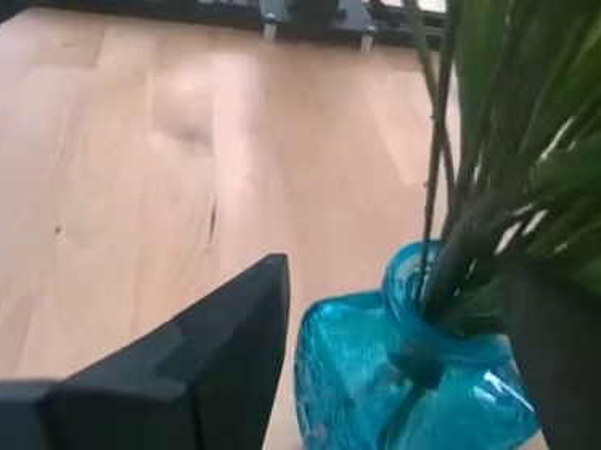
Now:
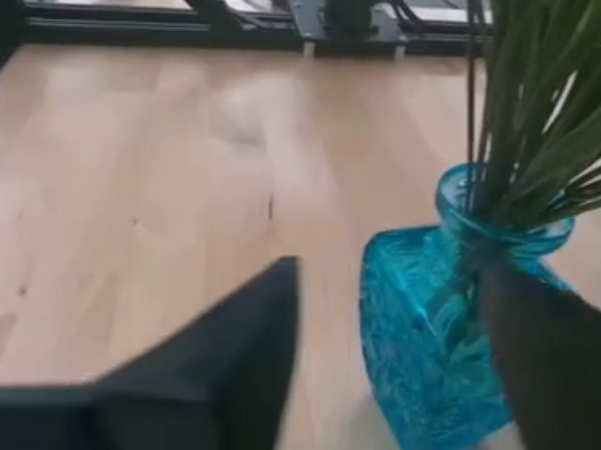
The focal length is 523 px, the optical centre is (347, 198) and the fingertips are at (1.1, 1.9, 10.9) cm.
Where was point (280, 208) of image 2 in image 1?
[223, 224]
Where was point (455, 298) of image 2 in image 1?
[391, 387]
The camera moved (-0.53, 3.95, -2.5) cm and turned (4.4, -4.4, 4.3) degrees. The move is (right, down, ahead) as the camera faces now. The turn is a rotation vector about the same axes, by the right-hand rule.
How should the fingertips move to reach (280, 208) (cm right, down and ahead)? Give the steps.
In image 1: (223, 224)
Lens distortion: small
Corrected for the turn = (223, 224) rotated by (-4.4, 4.4, -4.3) degrees = (268, 271)
Parallax in y = 271 - 208 = 63 px
Pixels from centre = 271 - 198 = 73 px
Depth = (focal length × move down - pixels from centre × move ahead) / parallax = (523 × 3.95 - 73 × (-2.5)) / 63 = (2065.85 - (-182.5)) / 63 = 2248.35 / 63 = 35.7 cm
Right of the camera = (x - centre x) × depth / focal length = (280 - 347) × 35.7 / 523 = -4.6 cm
Down from the camera = (y - centre y) × depth / focal length = (208 - 198) × 35.7 / 523 = 0.7 cm
From the fingertips = (right, down, depth) - fingertips = (-4.6, 0.7, 35.7) - (1.1, 1.9, 10.9) = (-5.7, -1.2, 24.8) cm
Would the fingertips close on that exact spot? no
